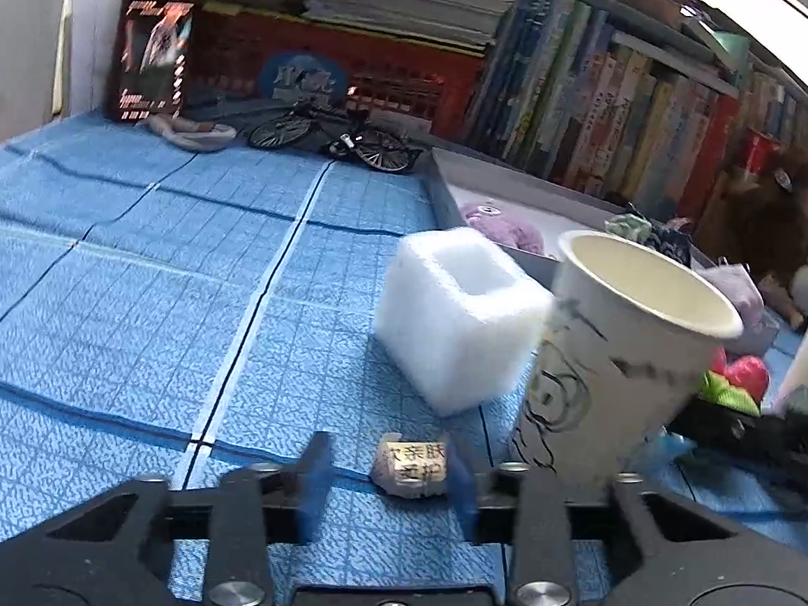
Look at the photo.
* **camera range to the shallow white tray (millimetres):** 515
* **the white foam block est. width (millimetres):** 74
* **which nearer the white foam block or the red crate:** white foam block
